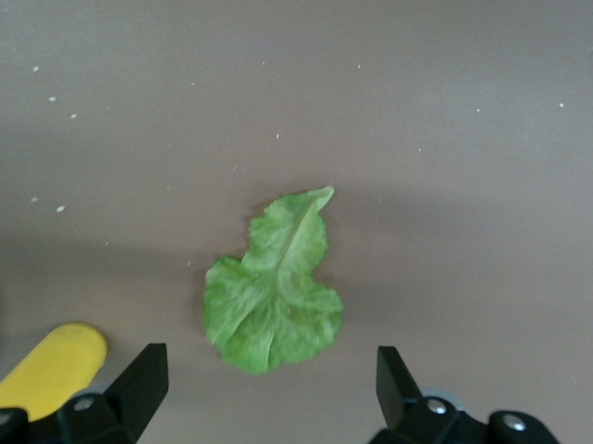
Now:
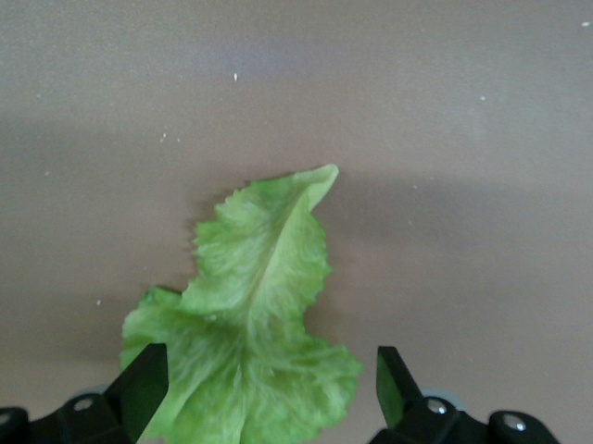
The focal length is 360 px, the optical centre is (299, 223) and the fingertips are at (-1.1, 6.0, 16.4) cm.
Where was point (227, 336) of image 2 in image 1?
[265, 286]
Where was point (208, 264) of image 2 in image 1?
[257, 242]
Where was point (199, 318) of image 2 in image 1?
[249, 274]
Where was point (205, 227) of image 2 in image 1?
[256, 220]
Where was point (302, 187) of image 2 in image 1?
[313, 199]
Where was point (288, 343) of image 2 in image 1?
[302, 288]
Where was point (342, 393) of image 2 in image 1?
[332, 326]
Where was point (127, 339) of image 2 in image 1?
[208, 284]
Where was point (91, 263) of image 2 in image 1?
[187, 239]
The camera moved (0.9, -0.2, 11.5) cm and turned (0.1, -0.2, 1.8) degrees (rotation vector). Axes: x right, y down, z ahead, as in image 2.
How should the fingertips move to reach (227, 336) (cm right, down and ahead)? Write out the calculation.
Same point in image 1: (265, 286)
Lens distortion: small
Without the rotation = (265, 286) rotated by (-0.1, 0.2, -1.8) degrees = (268, 288)
Parallax in y = 288 - 336 = -48 px
Pixels from centre = 288 - 223 = 65 px
Depth = (focal length · move down - pixels from centre · move ahead) / parallax = (360 · (-0.2) - 65 · 11.5) / (-48) = (-72 - 747.5) / (-48) = -819.5 / (-48) = 17.1 cm
Right of the camera = (x - centre x) · depth / focal length = (227 - 299) · 17.1 / 360 = -3.4 cm
Down from the camera = (y - centre y) · depth / focal length = (336 - 223) · 17.1 / 360 = 5.4 cm
Offset = (right, down, depth) - fingertips = (-3.4, 5.4, 17.1) - (-1.1, 6.0, 16.4) = (-2.3, -0.6, 0.7) cm
Is that point where the fingertips would close? maybe
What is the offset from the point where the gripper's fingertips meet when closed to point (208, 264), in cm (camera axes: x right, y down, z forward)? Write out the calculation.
Same point in image 1: (257, 242)
Lens distortion: small
Without the rotation = (257, 242) rotated by (-0.1, 0.2, -1.8) degrees = (259, 244)
Parallax in x = 259 - 208 = 51 px
Pixels from centre = 259 - 299 = -40 px
Depth = (focal length · move right - pixels from centre · move ahead) / parallax = (360 · 0.9 - (-40) · 11.5) / 51 = (324 - (-460)) / 51 = 784 / 51 = 15.4 cm
Right of the camera = (x - centre x) · depth / focal length = (208 - 299) · 15.4 / 360 = -3.9 cm
Down from the camera = (y - centre y) · depth / focal length = (264 - 223) · 15.4 / 360 = 1.8 cm
Offset = (right, down, depth) - fingertips = (-3.9, 1.8, 15.4) - (-1.1, 6.0, 16.4) = (-2.8, -4.2, -1.0) cm
Is that point where the fingertips would close? no
